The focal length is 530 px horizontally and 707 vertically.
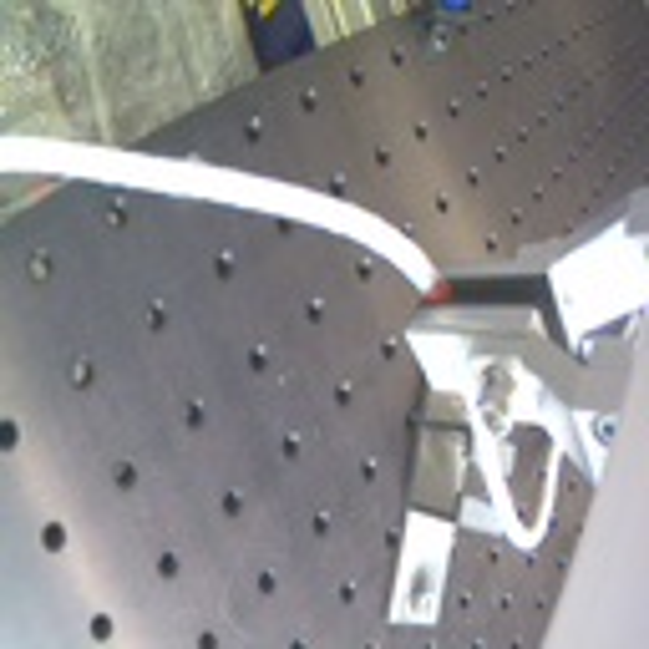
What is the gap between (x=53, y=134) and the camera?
0.816 ft

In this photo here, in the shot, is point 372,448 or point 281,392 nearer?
point 281,392

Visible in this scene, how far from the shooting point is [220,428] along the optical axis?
0.159 meters

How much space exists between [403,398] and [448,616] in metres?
0.080

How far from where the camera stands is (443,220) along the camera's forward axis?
0.716 feet

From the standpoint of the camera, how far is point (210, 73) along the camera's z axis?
0.298 meters

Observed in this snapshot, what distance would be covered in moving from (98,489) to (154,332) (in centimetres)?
3.7

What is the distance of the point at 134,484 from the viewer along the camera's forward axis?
0.143 m

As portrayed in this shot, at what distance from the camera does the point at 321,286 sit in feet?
0.596

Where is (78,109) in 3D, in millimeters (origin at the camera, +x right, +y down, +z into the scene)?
(-128, -86, 256)

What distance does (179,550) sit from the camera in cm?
15.0

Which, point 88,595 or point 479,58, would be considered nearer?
point 88,595

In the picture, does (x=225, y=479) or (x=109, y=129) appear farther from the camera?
(x=109, y=129)

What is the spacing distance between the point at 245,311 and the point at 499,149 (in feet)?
0.494

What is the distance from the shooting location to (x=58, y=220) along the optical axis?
5.20 inches

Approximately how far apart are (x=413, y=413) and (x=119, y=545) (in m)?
0.117

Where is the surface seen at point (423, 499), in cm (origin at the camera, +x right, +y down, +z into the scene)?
(4.1, 5.2, 20.3)
